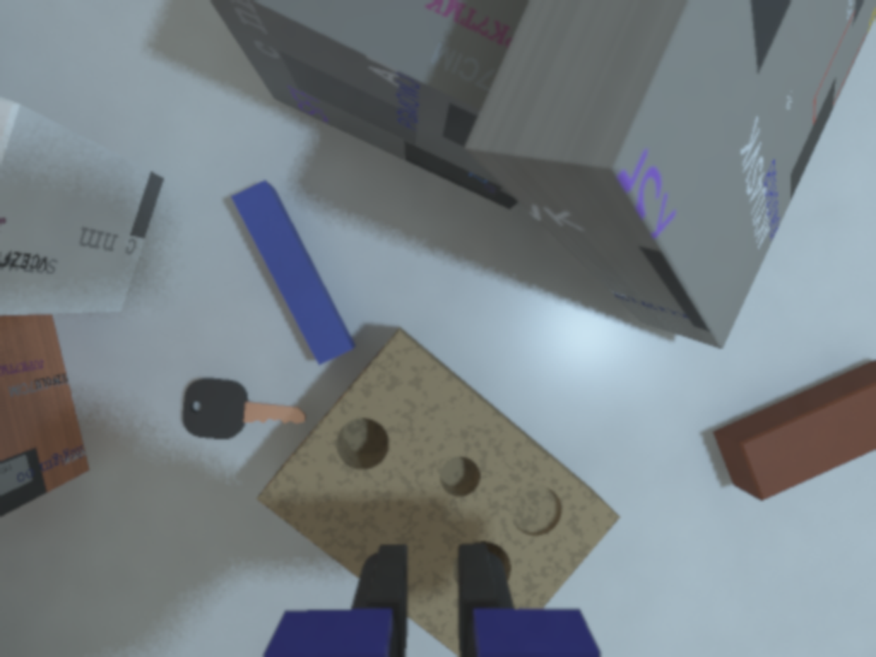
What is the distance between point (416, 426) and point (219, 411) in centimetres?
About 7.4 centimetres
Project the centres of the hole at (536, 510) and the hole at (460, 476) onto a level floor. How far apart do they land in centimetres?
About 2.8 centimetres
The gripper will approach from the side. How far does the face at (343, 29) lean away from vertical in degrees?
About 90°
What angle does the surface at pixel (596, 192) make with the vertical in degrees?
About 0°
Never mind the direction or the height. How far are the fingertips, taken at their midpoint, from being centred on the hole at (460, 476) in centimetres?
About 2.0 centimetres
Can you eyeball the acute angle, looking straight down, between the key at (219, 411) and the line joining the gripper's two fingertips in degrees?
About 7°
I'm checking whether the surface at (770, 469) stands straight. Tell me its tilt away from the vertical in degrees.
About 90°
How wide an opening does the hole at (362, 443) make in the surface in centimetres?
About 1.7 centimetres
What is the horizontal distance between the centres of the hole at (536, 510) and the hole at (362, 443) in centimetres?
About 6.2 centimetres
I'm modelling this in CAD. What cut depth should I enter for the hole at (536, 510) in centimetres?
About 0.3 centimetres
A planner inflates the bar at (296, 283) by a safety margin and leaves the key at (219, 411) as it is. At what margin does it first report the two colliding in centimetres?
About 1.9 centimetres
